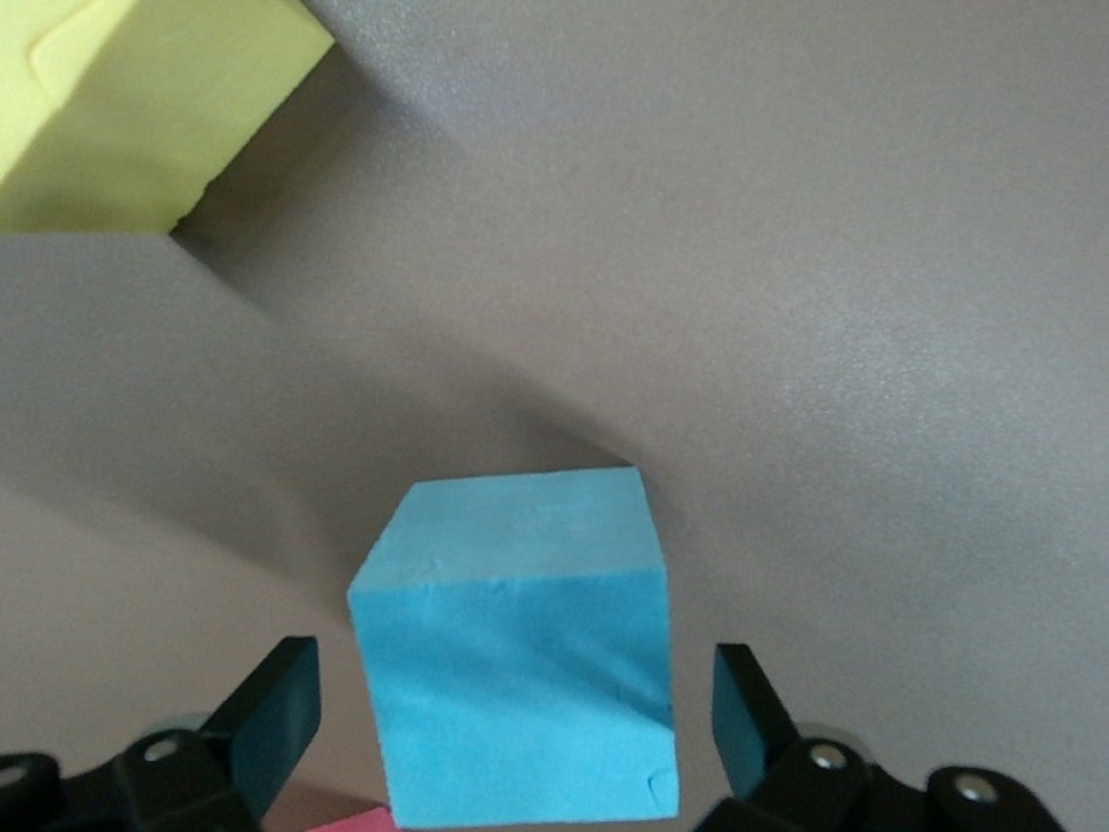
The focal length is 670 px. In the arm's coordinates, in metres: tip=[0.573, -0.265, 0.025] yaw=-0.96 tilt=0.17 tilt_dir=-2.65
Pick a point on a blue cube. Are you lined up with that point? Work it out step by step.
Blue cube: pixel (520, 668)
Spot straight below the gripper: (517, 677)
Gap right in the image ~ 0.003 m
Gap up in the image ~ 0.022 m
Image right, in the arm's axes = (cos(yaw), sin(yaw)) = (cos(-0.96), sin(-0.96)) = (0.574, -0.819)
Image up, in the arm's axes = (-sin(yaw), cos(yaw)) = (0.819, 0.574)
Move = gap right * image right + gap up * image up = 0.003 * (0.574, -0.819) + 0.022 * (0.819, 0.574) = (0.020, 0.010) m
New position = tip + move = (0.573, -0.265) + (0.020, 0.010) = (0.593, -0.255) m
Length of the move = sqrt(0.020**2 + 0.010**2) = 0.022 m
Lined up (within 0.02 m)? 0.022 >= 0.02, so no
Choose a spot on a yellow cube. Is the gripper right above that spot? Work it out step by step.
Yellow cube: pixel (123, 103)
Spot straight below the gripper: (517, 677)
Gap right in the image ~ -0.063 m
Gap up in the image ~ 0.127 m
Image right, in the arm's axes = (cos(yaw), sin(yaw)) = (cos(-0.96), sin(-0.96)) = (0.574, -0.819)
Image up, in the arm's axes = (-sin(yaw), cos(yaw)) = (0.819, 0.574)
Move = gap right * image right + gap up * image up = -0.063 * (0.574, -0.819) + 0.127 * (0.819, 0.574) = (0.068, 0.124) m
New position = tip + move = (0.573, -0.265) + (0.068, 0.124) = (0.641, -0.141) m
Length of the move = sqrt(0.068**2 + 0.124**2) = 0.141 m
Lined up (within 0.02 m)? 0.141 >= 0.02, so no
